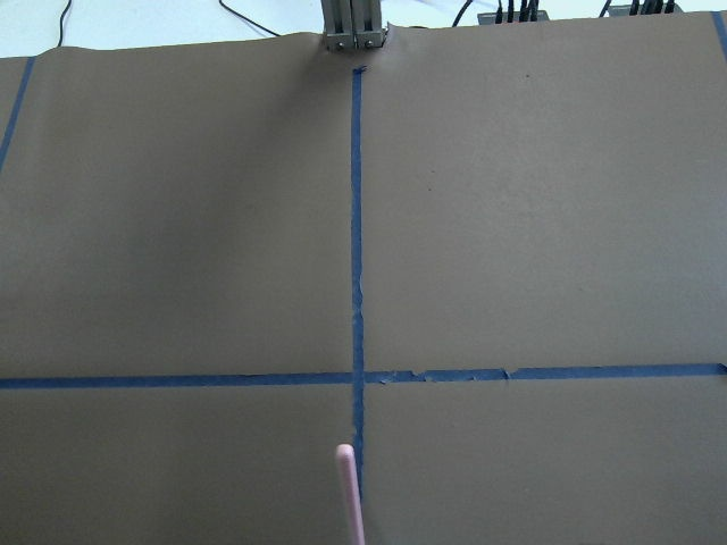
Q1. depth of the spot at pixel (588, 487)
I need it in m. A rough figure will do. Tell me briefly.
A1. Depth: 0.41 m.

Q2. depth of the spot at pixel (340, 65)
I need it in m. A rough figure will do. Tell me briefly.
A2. Depth: 0.60 m.

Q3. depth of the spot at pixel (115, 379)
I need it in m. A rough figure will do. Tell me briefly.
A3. Depth: 0.47 m.

